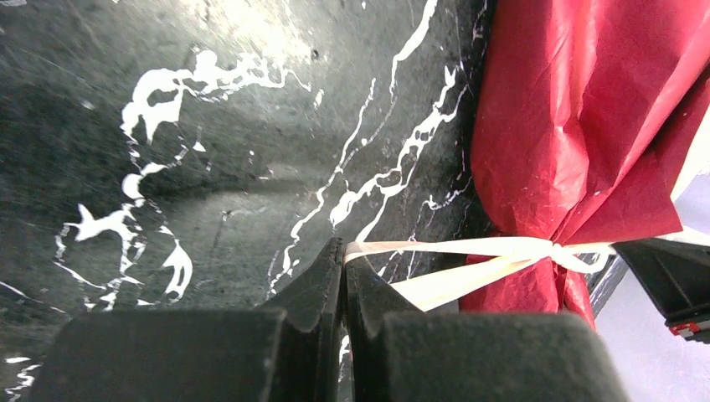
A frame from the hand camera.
<question>Need depth of the point at (702, 247) from the camera. In inches, please. Roughly is fine.</question>
<answer>The point at (702, 247) appears at a camera distance of 12 in.</answer>
<question>Depth ordering question: the point at (595, 18) in front of the point at (121, 164) relative to the camera? True or false?</question>
<answer>false</answer>
<question>What's the range from the camera to the point at (506, 107), in inches? Roughly is fine.</question>
<answer>The camera is separated from the point at (506, 107) by 8 in.</answer>
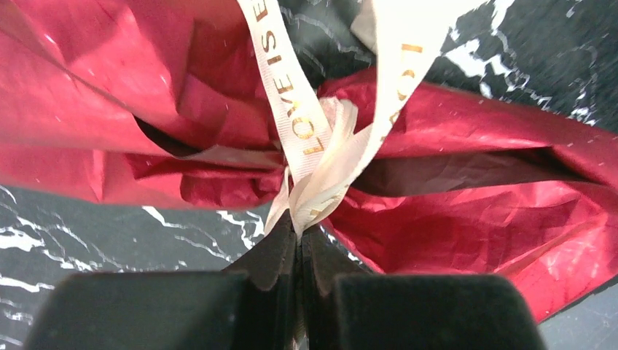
<question>Need depth of the point at (615, 164) from the camera. In inches, please. Roughly is fine.</question>
<answer>The point at (615, 164) appears at a camera distance of 5 in.</answer>
<question>Depth ordering question: the point at (501, 173) in front of the point at (349, 44) relative to the camera? True or false?</question>
<answer>true</answer>
<question>What's the range from the camera to the point at (212, 154), in inches? Roughly is fine.</question>
<answer>The camera is separated from the point at (212, 154) by 5 in.</answer>
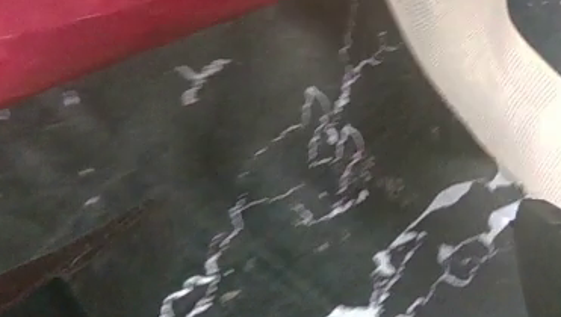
<question>Need depth of the point at (350, 316) from the camera. In inches, please. Roughly is fine.</question>
<answer>The point at (350, 316) appears at a camera distance of 7 in.</answer>
<question>Depth ordering question: the point at (407, 280) in front of the point at (551, 17) relative to the camera? True or false?</question>
<answer>false</answer>
<question>What's the range from the camera to the point at (542, 184), in inches? Roughly is fine.</question>
<answer>The camera is separated from the point at (542, 184) by 6 in.</answer>
